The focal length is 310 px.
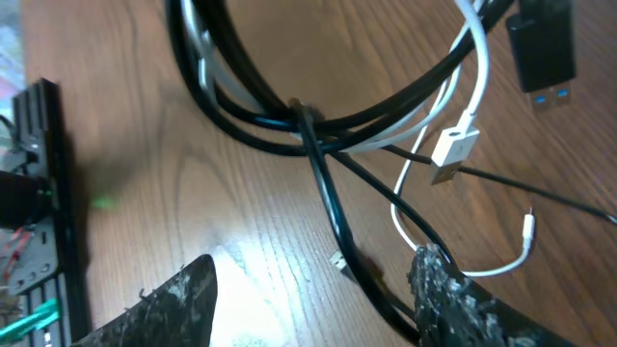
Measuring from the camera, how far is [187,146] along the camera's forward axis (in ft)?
1.174

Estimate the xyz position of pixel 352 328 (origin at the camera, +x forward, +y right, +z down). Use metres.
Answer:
(0.253, 0.038, 0.127)

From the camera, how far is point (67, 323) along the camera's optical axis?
12.30 inches

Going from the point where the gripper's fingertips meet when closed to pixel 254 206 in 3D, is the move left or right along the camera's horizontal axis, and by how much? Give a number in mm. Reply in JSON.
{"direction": "left", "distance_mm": 51}

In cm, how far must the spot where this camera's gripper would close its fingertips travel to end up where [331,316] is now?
18.7

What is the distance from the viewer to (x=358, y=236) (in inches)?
10.74

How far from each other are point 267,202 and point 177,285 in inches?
9.05

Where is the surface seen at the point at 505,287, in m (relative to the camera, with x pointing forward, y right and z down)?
(0.230, 0.149, 0.086)

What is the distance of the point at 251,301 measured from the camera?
28.3cm

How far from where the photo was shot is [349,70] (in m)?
0.324

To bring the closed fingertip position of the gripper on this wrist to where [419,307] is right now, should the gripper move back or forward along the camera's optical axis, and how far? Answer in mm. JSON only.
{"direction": "back", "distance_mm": 25}

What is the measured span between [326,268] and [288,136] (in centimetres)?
13.5

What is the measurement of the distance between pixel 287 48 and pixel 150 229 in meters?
0.253

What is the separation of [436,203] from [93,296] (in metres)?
0.363

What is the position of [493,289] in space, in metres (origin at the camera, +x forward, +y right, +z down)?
(0.232, 0.140, 0.088)

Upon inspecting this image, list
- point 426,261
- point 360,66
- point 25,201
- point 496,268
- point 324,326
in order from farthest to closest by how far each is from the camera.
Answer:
point 25,201, point 360,66, point 324,326, point 496,268, point 426,261

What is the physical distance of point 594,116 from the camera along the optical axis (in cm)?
24.6

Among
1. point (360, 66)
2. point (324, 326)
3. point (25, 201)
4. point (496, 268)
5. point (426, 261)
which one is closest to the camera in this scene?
point (426, 261)

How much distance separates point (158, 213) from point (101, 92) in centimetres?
21.9

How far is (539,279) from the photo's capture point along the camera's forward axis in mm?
226

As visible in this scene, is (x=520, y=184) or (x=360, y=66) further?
(x=360, y=66)

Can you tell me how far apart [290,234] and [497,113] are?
0.212 metres

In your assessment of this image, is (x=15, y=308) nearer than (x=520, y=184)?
No

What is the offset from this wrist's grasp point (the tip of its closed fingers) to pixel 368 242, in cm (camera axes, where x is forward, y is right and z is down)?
(17.4, 5.4, 2.5)

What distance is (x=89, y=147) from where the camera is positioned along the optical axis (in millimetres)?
407

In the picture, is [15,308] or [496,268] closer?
[496,268]

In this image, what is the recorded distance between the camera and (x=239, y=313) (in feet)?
0.929
